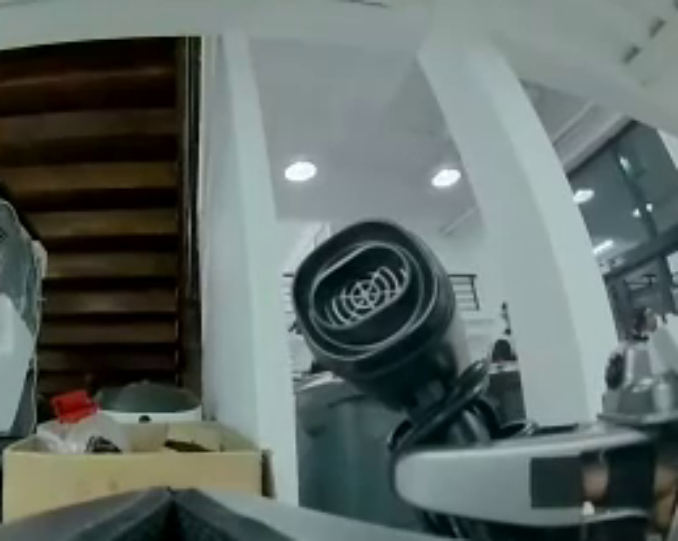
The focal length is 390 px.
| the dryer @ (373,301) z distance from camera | 6.8 inches |
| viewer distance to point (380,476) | 43.3 inches |
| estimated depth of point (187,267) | 83.1 inches |
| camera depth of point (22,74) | 50.4 inches |
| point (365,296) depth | 6.8 inches |
